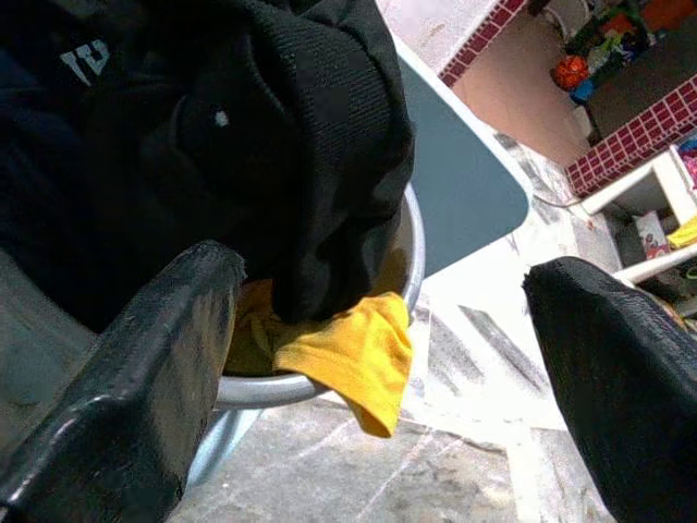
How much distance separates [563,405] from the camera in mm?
90

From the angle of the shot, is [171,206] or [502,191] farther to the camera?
[502,191]

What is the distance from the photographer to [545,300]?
0.092 meters

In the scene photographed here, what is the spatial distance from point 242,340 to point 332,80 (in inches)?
9.17

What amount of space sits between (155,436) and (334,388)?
21.9 centimetres

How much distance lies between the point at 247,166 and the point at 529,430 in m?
1.238

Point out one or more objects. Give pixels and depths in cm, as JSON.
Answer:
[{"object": "yellow cloth", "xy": [355, 354], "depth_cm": 28.7}]

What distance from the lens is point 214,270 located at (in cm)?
8.5

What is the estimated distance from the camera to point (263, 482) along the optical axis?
2.632 ft

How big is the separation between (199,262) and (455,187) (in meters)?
0.409

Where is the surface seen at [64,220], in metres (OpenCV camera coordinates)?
(-0.143, -0.019, 0.222)

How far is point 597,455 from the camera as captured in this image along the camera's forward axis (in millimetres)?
78

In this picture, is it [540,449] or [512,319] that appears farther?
[512,319]

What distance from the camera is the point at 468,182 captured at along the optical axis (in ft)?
1.485

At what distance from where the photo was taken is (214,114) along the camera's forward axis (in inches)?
6.66

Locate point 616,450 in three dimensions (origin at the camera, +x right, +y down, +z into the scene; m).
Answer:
(0.044, 0.031, 0.072)

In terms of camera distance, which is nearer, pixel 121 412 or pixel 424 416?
pixel 121 412

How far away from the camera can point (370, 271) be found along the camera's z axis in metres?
0.280
